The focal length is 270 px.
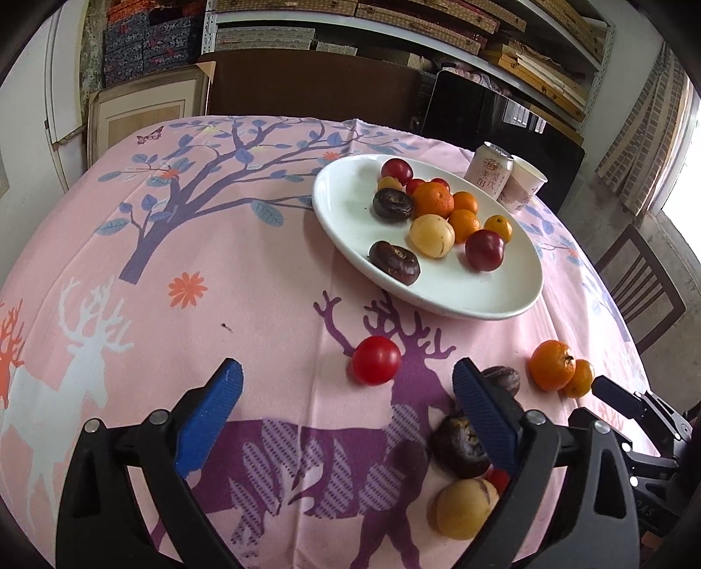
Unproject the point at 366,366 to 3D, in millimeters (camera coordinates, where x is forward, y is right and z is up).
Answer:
(150, 11, -45)

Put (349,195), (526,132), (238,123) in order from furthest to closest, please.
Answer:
(526,132)
(238,123)
(349,195)

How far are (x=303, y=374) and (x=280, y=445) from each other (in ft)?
0.15

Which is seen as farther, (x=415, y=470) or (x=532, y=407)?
(x=532, y=407)

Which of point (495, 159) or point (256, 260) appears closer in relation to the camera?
point (256, 260)

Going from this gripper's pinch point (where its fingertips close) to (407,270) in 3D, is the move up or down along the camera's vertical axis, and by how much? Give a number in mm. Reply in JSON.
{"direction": "up", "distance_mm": 48}

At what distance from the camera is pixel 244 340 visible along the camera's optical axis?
0.540 feet

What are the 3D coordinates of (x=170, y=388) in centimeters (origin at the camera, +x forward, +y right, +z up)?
(13.2, -10.9, -6.2)

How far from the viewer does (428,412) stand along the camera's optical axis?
0.16 meters

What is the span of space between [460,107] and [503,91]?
0.44 m

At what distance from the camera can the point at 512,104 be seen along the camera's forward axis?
2.538 feet

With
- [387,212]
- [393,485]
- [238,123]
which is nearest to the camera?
[393,485]

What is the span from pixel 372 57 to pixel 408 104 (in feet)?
0.90

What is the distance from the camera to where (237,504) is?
102mm

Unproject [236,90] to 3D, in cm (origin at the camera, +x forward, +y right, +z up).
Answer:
(77.1, -43.0, 76.9)

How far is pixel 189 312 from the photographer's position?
0.547 ft

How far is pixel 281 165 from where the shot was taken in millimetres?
321

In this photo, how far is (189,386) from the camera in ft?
0.45

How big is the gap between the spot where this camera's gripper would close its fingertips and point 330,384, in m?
0.04

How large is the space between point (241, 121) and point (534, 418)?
0.54m

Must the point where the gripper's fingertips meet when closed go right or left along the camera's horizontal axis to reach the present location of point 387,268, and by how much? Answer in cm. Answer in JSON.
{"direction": "right", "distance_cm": 2.9}

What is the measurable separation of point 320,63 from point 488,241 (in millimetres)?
989

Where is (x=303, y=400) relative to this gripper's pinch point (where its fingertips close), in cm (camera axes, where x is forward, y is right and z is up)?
(1.9, -2.6, -3.2)

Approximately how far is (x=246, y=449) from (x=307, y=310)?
103mm

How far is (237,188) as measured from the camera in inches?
10.41

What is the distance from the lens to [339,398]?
155 millimetres

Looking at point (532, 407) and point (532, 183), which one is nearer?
point (532, 407)
